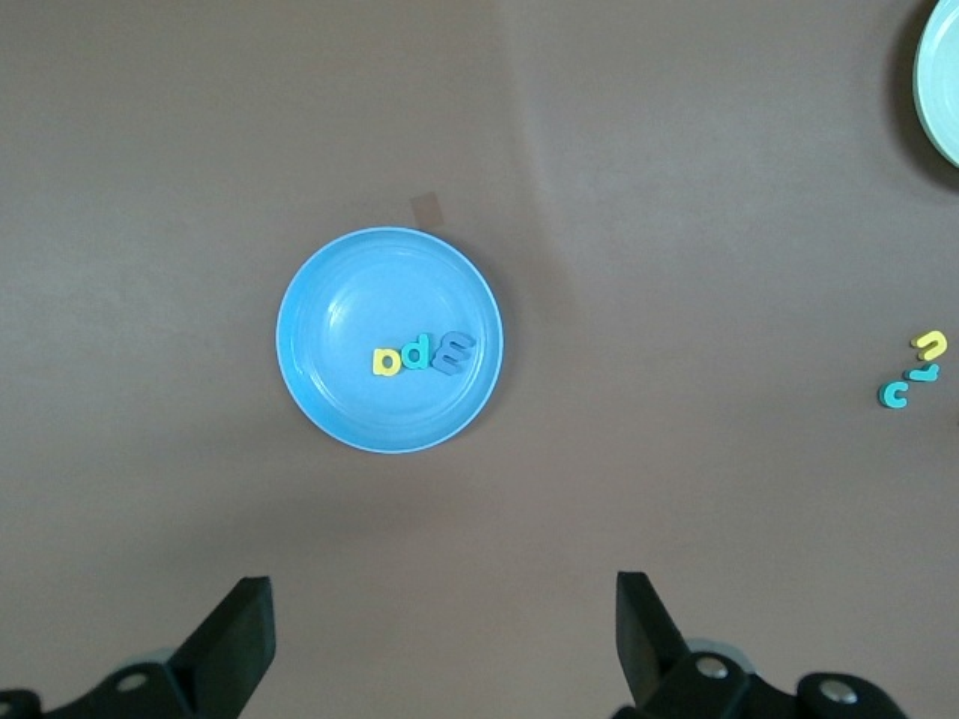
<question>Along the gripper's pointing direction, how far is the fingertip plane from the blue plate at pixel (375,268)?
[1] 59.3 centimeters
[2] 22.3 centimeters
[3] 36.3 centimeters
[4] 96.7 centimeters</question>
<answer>3</answer>
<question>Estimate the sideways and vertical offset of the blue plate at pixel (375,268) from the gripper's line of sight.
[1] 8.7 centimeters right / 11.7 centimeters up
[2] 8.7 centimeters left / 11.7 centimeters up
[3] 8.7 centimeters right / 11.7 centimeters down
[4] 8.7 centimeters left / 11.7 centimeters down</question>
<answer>2</answer>
